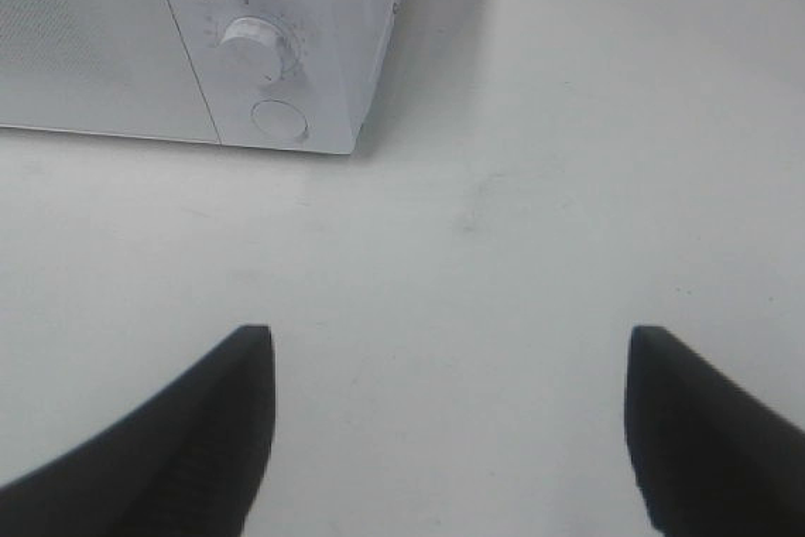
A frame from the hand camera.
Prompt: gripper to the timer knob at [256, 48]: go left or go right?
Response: left

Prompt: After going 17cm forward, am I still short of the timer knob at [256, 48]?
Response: yes

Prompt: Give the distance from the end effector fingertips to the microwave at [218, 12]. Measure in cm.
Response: 33.4cm

